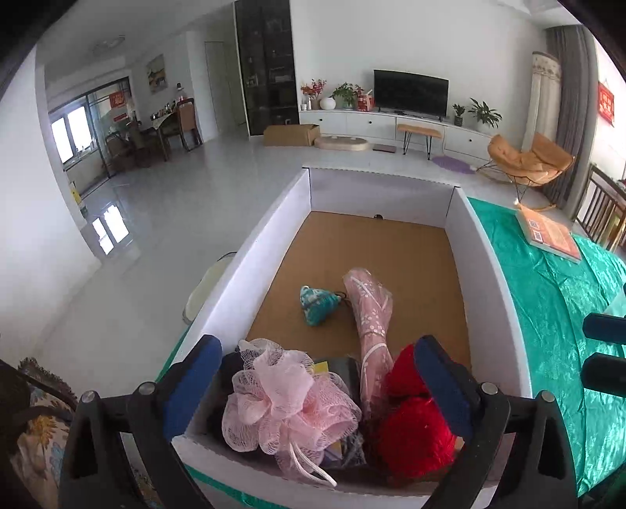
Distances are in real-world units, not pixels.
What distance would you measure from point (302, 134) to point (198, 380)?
285.2 cm

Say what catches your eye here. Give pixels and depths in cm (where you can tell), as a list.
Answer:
- pink mesh bath pouf (282,403)
- small teal pouch (317,304): 29.2 cm
- orange book (548,235)
- patterned cushion (39,431)
- white-walled box (489,298): 23.3 cm

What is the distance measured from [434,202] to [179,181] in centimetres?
277.3

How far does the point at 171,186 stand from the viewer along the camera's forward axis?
89.29 inches

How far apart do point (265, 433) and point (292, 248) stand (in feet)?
1.004

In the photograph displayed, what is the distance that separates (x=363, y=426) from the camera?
0.562ft

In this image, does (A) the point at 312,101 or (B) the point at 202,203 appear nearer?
(B) the point at 202,203

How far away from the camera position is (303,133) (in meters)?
2.443

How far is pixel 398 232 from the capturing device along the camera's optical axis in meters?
0.428

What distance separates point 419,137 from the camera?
2.237m

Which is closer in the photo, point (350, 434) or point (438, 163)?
point (350, 434)

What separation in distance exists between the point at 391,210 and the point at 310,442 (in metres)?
0.413

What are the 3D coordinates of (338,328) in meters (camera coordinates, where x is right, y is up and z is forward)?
(0.027, -0.073, 0.292)

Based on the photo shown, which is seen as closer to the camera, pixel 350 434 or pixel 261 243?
pixel 350 434

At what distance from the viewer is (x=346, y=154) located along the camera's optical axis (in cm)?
230.1

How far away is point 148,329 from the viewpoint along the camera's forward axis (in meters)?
1.048

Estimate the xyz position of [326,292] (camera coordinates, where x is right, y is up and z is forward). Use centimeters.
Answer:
(1.2, -2.8, 29.8)

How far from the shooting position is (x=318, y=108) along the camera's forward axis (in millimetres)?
2544
